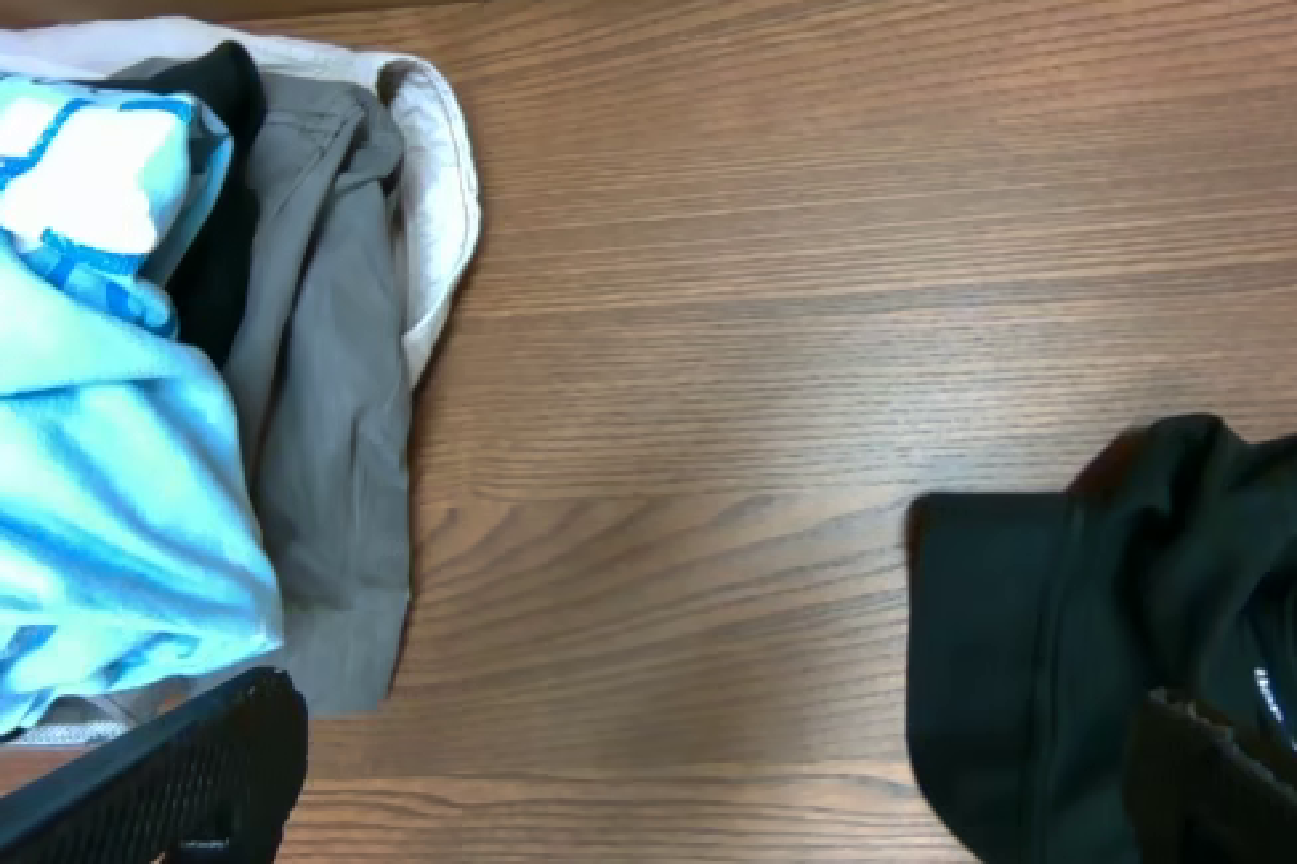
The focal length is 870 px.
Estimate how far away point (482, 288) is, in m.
0.418
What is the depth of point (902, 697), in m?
0.383
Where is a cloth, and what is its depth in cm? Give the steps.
Pixel: (70, 567)
Endpoints: (73, 86), (73, 692)
Size in pixels = 692 − 86 = 606 px
Physical size ≈ 17.9 cm
Depth = focal length × physical size ÷ size in pixels = 870 × 17.9 ÷ 606 = 25.7 cm
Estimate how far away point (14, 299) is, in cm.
22.7
